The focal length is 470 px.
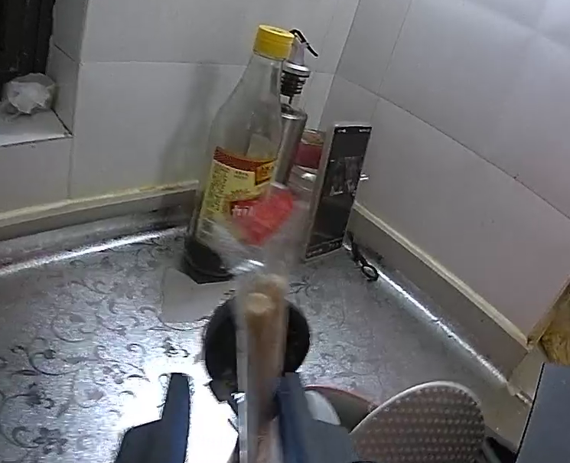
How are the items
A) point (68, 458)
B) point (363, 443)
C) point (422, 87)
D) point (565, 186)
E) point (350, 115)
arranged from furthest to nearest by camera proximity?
point (350, 115) > point (422, 87) > point (565, 186) > point (68, 458) > point (363, 443)

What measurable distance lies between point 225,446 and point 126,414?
7.6cm

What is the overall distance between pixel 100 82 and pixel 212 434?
11.94 inches

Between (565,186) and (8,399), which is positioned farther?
(565,186)

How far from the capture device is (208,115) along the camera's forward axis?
1.564ft

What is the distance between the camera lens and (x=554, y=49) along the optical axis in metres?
0.384

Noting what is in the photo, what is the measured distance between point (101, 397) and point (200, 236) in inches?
7.26

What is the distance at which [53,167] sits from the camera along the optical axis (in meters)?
0.385

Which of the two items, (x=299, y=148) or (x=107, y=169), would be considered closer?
(x=107, y=169)

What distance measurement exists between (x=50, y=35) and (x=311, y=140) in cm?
29.7

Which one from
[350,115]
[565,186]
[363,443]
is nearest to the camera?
[363,443]

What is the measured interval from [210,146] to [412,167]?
9.66 inches

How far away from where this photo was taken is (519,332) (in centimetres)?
46.6

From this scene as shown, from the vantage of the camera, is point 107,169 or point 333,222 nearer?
point 107,169

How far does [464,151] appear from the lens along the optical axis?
0.481m

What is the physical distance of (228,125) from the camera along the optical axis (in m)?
0.393

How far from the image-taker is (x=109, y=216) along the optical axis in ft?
1.468

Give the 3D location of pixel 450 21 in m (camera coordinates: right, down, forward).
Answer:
(0.185, -0.229, 0.455)

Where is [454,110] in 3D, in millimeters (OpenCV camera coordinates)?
(187, -133, 479)

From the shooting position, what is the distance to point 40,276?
38.9cm

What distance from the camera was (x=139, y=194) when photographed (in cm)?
46.4

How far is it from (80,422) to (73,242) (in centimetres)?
19.6

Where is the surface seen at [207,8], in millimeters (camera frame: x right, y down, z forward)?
(-66, -209, 397)
